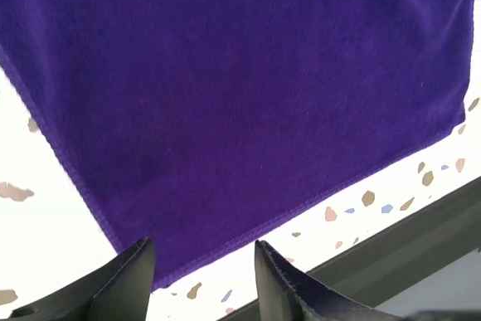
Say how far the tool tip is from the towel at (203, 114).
I'd put it at 3 in.
